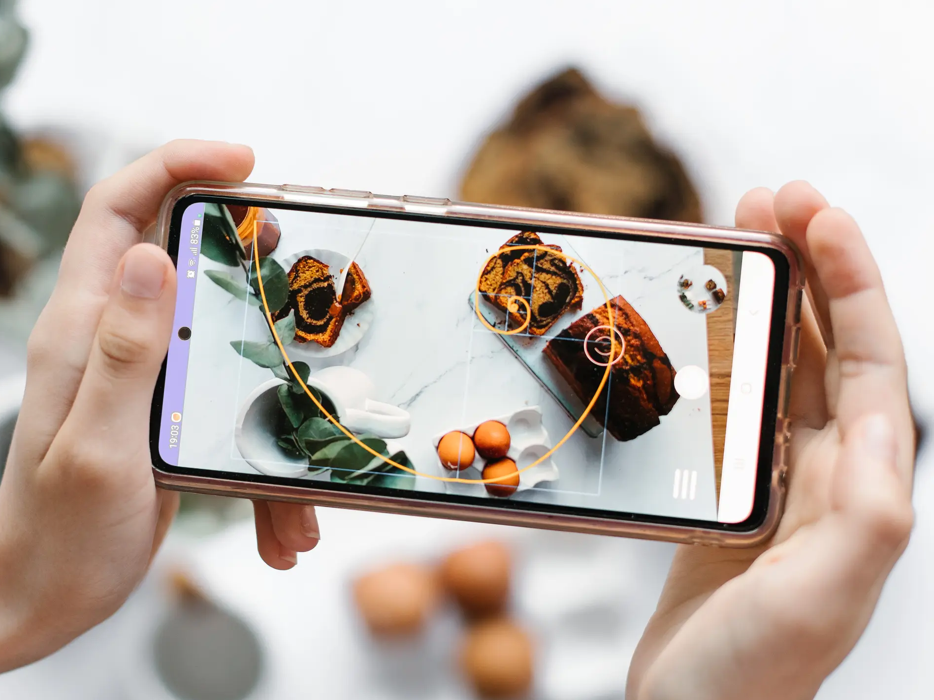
What's the camera's distance to the smartphone? No need to be exact. Tell me briefly.
Answer: The smartphone sits about 26 cm away.
How much distance separates the camera from the clear phone case? No need to be exact. Tell me briefly.
Answer: It's about 26 cm away.
Measured from the camera, is the point at (781, 676) farther than the point at (329, 302)? (Y/N)
Answer: N
Depth difference? the point at (845, 7) vs. the point at (625, 452). No need to be exact. Tell me briefly.
Answer: 10 cm, approximately.
Please give distance of the smartphone near (480, 364) from the clear phone case near (514, 219). No need to be exact. Tell me briefly.
Answer: Best guess: 4 cm.
